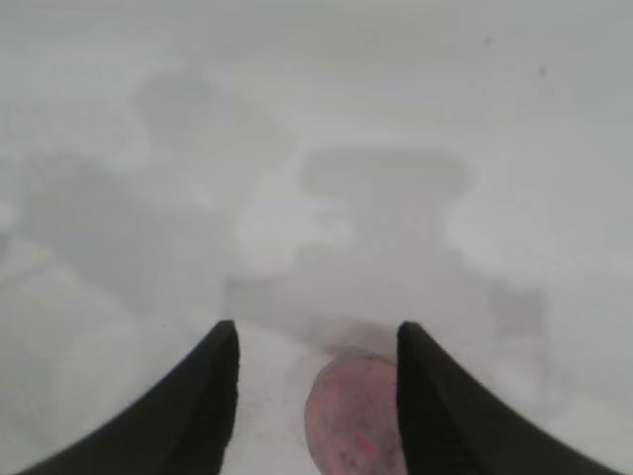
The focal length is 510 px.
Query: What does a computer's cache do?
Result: It keeps frequently used data close at hand so it can be accessed faster.
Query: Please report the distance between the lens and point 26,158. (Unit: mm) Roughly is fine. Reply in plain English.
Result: Close to 280 mm.
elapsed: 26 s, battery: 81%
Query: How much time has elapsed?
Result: 26 seconds
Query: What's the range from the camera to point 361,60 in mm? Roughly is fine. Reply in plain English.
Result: 251 mm.
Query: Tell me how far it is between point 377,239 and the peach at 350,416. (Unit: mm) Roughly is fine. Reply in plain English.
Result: roughly 86 mm
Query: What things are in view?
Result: Two dark gripper fingers, a round pinkish object and a pale surface with grey shadows.
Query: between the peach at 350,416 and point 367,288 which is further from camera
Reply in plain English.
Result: Probably point 367,288.
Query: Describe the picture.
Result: A blurry close view shows two dark gripper fingers near a round pinkish object on a pale surface marked by soft grey shadows.
